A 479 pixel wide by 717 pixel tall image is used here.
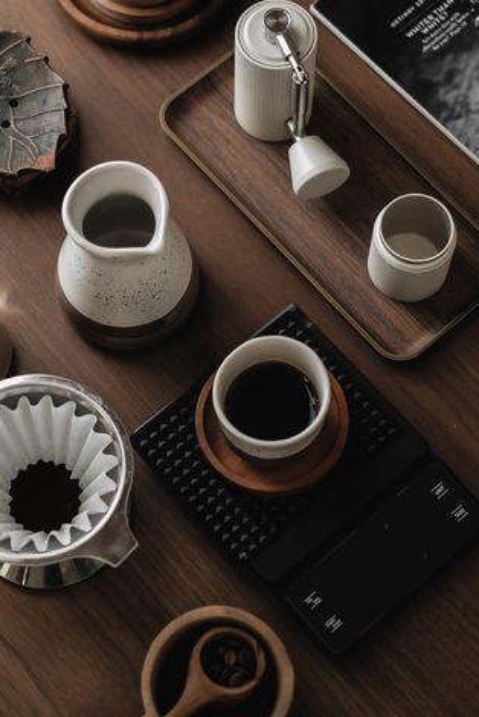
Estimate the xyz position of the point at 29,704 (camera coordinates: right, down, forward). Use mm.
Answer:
(-149, 245, 880)

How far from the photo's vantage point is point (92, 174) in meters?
0.86

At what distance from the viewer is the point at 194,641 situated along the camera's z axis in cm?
86

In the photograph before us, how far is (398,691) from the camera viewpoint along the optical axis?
2.90 feet

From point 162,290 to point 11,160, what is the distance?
19 cm

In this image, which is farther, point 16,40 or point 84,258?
point 16,40

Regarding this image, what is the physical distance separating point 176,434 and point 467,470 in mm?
222

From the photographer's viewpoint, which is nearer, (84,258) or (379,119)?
(84,258)

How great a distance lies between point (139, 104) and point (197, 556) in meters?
0.38

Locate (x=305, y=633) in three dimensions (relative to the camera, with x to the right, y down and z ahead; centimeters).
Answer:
(5, 20, 89)

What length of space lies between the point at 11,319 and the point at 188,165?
0.63 feet

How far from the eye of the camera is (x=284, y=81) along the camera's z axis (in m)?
0.92

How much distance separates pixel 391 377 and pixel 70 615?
0.98 feet

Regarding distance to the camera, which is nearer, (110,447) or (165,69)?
(110,447)

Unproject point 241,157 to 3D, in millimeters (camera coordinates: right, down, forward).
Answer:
(2, -166, 1003)

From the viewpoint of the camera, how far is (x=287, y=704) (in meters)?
0.84

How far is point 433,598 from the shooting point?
90 cm

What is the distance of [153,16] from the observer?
1.01m

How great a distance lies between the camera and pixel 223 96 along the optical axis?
3.33ft

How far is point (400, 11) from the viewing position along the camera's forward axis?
3.36ft

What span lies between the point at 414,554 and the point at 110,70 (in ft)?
1.55
